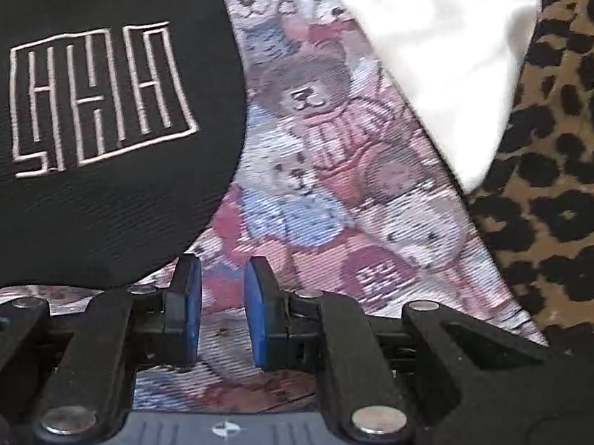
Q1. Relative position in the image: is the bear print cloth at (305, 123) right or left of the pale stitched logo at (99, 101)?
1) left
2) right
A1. 2) right

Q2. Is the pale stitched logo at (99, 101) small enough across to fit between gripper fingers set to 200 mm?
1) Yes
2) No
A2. 1) Yes

